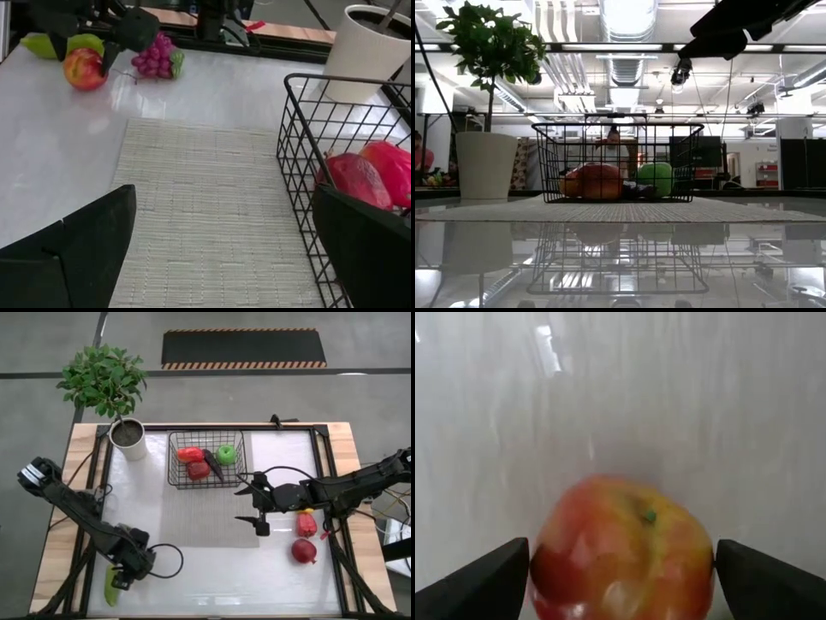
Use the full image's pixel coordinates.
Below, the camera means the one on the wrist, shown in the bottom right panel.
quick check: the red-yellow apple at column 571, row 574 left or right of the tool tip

left

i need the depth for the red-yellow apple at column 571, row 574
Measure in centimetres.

9.4 centimetres

